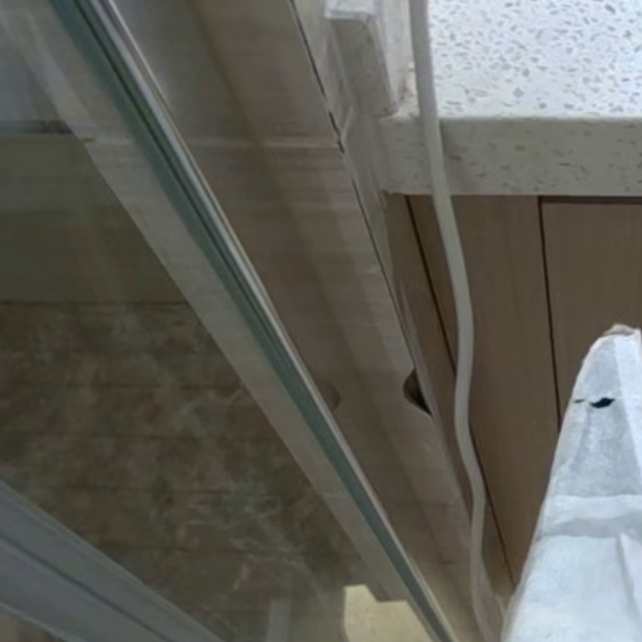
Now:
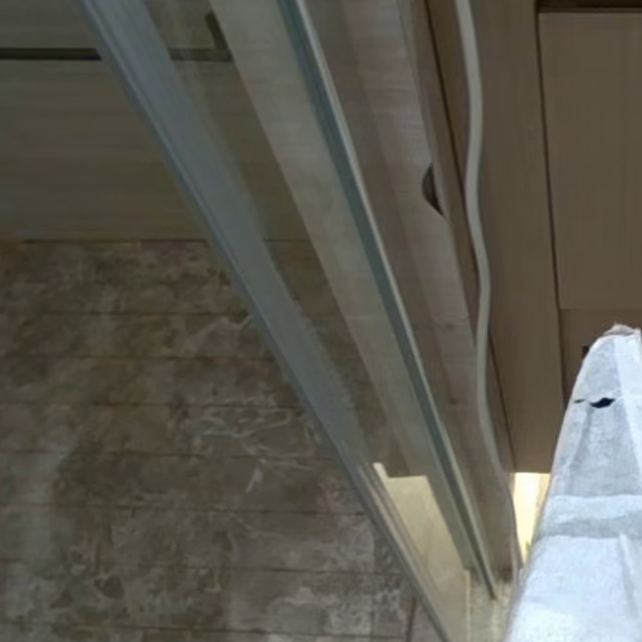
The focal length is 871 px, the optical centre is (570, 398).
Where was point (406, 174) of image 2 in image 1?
[384, 379]
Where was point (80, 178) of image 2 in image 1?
[57, 243]
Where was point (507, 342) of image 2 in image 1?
[508, 492]
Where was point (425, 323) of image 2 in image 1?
[411, 506]
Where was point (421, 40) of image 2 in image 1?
[398, 247]
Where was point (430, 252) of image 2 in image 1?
[416, 442]
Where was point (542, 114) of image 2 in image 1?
[547, 297]
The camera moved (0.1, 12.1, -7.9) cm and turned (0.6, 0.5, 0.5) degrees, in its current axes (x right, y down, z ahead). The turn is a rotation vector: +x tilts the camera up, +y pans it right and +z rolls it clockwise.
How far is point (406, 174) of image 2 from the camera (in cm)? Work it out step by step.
Same point in image 1: (384, 379)
Lens distortion: small
With the camera's turn undone = (384, 379) rotated by (-0.6, -0.5, -0.5) degrees = (376, 390)
Parallax in y = 390 − 174 = 216 px
Pixels from centre = 390 − 398 = -8 px
Depth = (focal length × move down − pixels from centre × move ahead) ÷ parallax = (871 × 12.1 − (-8) × (-7.9)) ÷ 216 = (10539.1 − 63.2) ÷ 216 = 10475.9 ÷ 216 = 48.5 cm
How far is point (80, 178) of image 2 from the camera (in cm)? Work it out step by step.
Same point in image 1: (57, 243)
Lens distortion: small
With the camera's turn undone = (57, 243) rotated by (-0.6, -0.5, -0.5) degrees = (46, 256)
Parallax in y = 256 − 178 = 78 px
Pixels from centre = 256 − 398 = -142 px
Depth = (focal length × move down − pixels from centre × move ahead) ÷ parallax = (871 × 12.1 − (-142) × (-7.9)) ÷ 78 = (10539.1 − 1121.8) ÷ 78 = 9417.3 ÷ 78 = 120.7 cm
